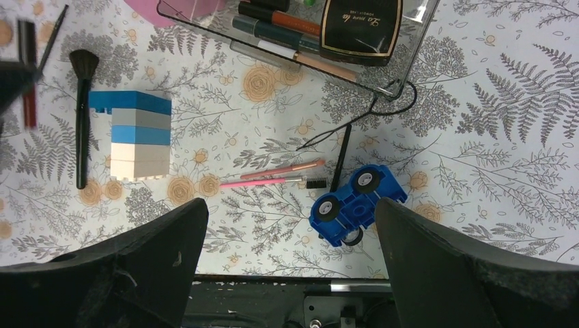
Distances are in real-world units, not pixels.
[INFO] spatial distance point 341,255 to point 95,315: 30.1 cm.
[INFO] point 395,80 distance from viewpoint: 32.1 cm.
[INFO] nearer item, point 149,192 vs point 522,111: Point 522,111.
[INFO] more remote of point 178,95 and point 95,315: Point 178,95.
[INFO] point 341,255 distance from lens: 34.2 cm.
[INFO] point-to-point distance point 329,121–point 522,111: 19.5 cm.
